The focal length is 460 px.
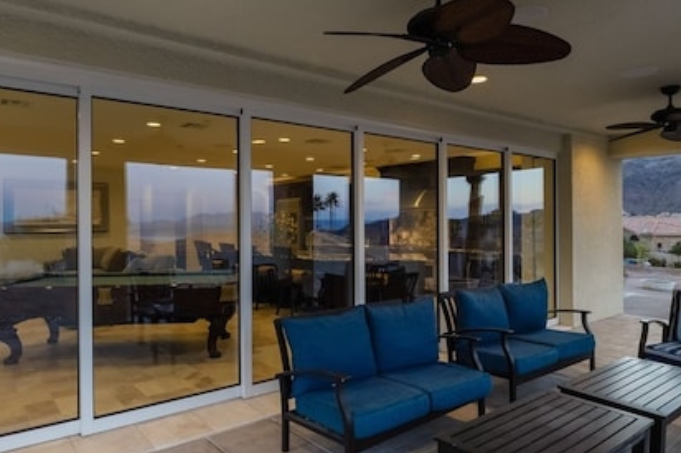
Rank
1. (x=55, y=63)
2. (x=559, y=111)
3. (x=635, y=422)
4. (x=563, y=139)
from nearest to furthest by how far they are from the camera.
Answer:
(x=635, y=422) → (x=55, y=63) → (x=559, y=111) → (x=563, y=139)

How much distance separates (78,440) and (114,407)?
1.23 ft

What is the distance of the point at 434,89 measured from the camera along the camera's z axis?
4954mm

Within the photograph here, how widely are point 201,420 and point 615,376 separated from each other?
124 inches

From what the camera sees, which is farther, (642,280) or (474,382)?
(642,280)

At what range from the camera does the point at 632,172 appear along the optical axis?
26009 millimetres

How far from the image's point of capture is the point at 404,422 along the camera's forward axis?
288 centimetres

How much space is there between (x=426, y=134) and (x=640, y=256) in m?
12.0

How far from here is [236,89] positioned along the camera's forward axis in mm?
3892

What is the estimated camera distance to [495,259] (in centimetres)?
650

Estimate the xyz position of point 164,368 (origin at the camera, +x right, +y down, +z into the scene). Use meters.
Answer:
(-1.72, 1.38, 4.53)

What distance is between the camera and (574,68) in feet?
13.7

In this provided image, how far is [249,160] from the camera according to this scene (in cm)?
408

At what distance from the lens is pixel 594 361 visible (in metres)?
4.76

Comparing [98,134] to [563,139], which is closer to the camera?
[98,134]

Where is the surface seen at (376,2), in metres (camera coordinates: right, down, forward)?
(0.23, -1.42, 2.89)

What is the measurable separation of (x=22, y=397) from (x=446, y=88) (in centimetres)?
392

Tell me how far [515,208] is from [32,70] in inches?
229

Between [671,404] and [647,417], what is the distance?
28 cm

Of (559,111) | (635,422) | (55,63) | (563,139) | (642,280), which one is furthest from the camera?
(642,280)

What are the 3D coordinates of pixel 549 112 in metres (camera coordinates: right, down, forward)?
(2.72, -1.48, 5.91)

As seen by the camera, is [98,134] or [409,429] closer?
[409,429]

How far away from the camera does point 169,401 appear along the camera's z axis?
3.82 metres
